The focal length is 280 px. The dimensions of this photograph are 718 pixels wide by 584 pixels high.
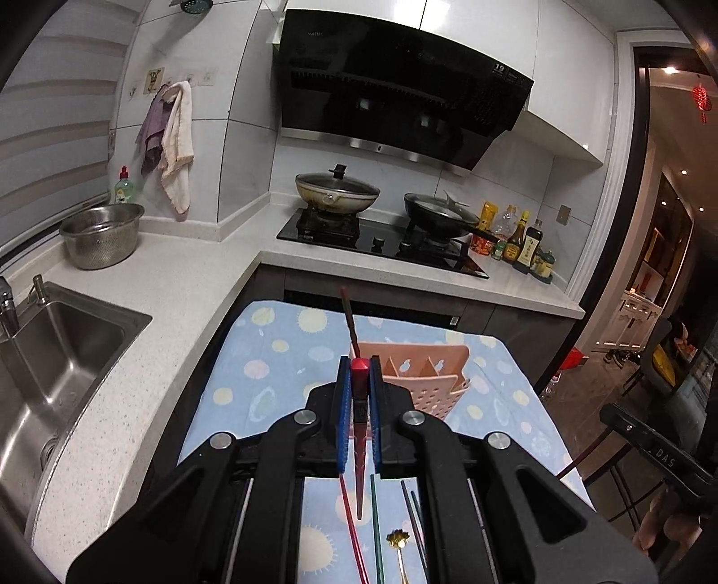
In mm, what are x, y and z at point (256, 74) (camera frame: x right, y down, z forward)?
(-320, -667, 612)

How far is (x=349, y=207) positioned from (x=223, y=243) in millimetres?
436

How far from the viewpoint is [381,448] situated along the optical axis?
0.07 metres

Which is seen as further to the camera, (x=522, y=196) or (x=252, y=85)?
(x=522, y=196)

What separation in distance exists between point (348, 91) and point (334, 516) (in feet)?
3.94

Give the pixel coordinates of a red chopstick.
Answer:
[359, 467]

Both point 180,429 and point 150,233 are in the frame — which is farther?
point 150,233

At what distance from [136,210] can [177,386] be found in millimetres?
569

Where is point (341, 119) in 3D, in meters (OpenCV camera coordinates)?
(-0.076, -0.711, 0.983)

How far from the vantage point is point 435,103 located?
821 mm

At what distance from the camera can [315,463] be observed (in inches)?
2.45

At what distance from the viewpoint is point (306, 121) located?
3.257 ft

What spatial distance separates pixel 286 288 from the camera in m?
0.82

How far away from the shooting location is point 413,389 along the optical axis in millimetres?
329

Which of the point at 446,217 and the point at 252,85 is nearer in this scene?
the point at 252,85

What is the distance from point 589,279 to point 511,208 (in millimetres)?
538

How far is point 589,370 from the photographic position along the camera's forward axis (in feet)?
6.58

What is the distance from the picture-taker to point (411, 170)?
3.964 ft
